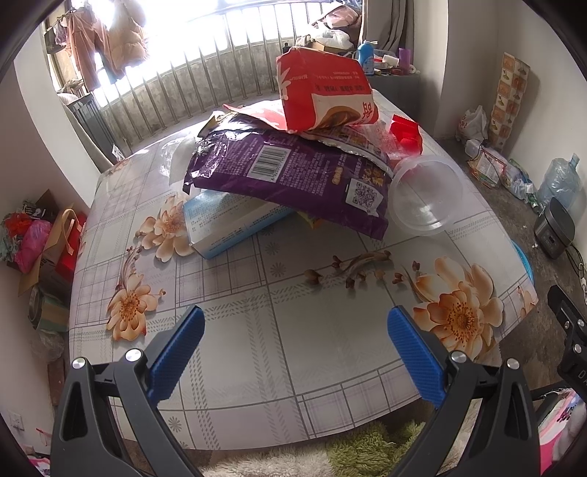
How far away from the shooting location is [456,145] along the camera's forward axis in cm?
107.7

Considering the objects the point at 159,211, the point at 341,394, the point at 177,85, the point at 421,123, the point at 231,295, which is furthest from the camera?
the point at 177,85

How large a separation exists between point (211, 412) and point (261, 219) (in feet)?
0.602

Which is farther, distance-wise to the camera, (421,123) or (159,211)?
(421,123)

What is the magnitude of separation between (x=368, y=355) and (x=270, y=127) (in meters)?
0.216

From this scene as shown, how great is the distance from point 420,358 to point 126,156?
7.420 feet

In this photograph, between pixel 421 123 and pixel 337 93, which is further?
pixel 421 123

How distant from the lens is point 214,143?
0.201 metres

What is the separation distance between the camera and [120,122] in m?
1.539

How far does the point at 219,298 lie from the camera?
0.199m

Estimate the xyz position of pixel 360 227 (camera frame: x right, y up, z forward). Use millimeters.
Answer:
(50, 15, 165)

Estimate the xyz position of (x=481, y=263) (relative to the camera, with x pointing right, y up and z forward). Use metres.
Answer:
(0.199, -0.017, 0.178)

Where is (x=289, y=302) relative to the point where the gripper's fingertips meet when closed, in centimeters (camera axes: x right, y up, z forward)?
(-0.4, -1.2, 5.8)

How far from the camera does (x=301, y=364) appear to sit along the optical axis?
15.6 centimetres

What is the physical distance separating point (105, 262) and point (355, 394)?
1.150ft

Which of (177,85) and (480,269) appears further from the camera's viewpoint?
(177,85)

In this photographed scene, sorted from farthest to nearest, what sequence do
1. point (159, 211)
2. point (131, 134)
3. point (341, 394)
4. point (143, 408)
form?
point (131, 134)
point (159, 211)
point (341, 394)
point (143, 408)

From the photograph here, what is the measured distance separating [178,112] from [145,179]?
2.068m

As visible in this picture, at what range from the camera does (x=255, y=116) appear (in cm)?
19.0

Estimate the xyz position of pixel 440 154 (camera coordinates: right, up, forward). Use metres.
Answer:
(0.241, 0.153, 0.290)

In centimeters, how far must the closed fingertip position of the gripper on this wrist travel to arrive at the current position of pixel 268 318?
6.2

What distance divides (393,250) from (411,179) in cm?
12.2

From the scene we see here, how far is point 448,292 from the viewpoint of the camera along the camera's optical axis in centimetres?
17.0

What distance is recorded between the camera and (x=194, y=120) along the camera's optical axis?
68.75 inches

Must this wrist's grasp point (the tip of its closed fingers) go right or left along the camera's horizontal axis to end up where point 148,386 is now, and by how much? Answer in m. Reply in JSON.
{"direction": "left", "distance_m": 0.049}

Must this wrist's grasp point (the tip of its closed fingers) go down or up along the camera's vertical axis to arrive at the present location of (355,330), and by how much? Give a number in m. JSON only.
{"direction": "down", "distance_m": 0.031}

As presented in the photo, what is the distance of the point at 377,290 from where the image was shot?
0.605ft
